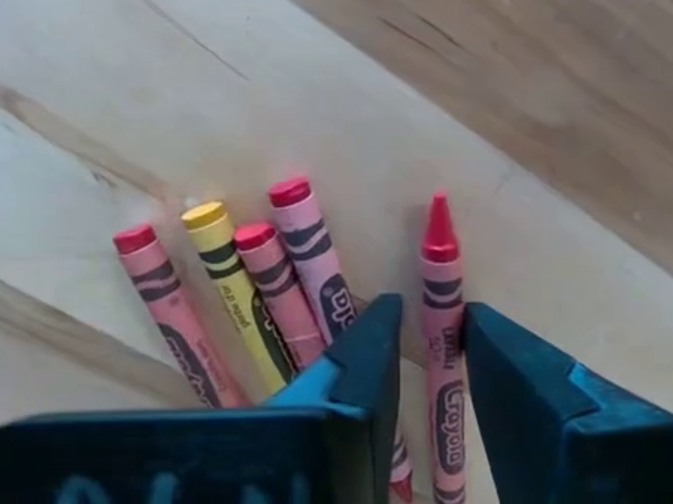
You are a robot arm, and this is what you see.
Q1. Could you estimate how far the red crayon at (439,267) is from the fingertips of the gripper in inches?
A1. 0.6

